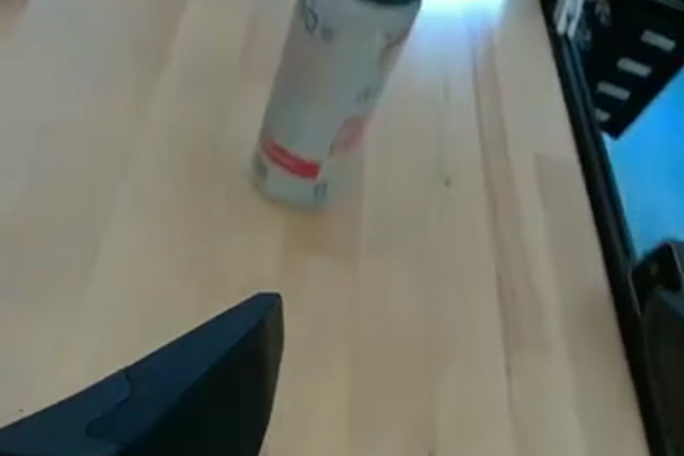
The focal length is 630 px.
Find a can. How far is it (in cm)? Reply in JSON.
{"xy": [339, 70], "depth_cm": 30.3}
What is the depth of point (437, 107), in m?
0.495
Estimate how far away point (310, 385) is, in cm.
32.2
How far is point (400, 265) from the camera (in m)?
0.390
